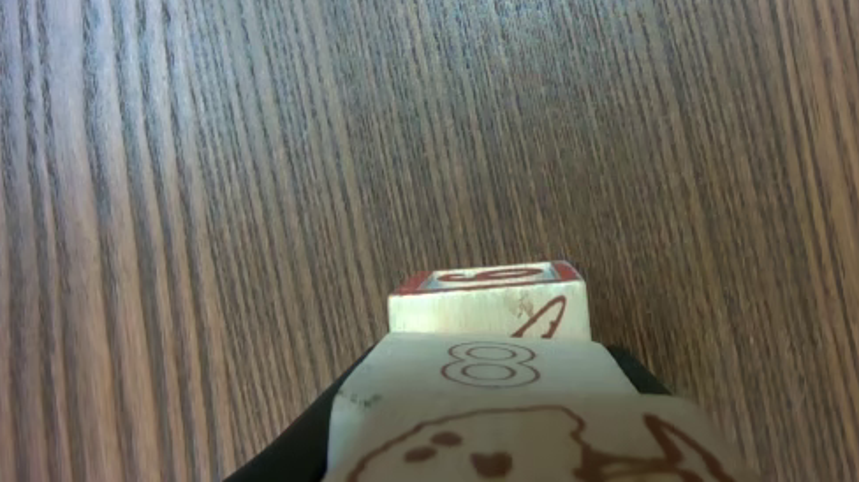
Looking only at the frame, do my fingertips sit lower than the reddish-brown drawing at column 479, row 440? No.
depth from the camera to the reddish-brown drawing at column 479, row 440 I'd estimate 2 inches.
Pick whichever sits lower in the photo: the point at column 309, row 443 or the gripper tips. In the photo, the point at column 309, row 443 appears lower than the gripper tips.
